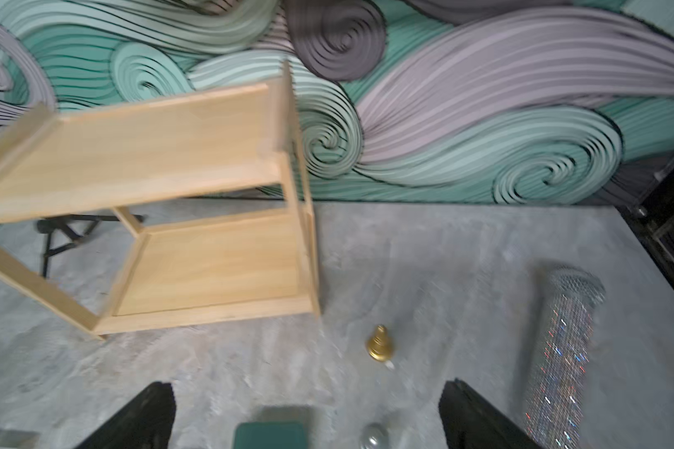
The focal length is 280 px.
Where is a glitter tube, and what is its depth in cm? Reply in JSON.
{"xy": [575, 289], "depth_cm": 31.8}
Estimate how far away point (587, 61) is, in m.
0.330
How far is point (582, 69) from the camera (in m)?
0.336
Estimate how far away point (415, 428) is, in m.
0.273
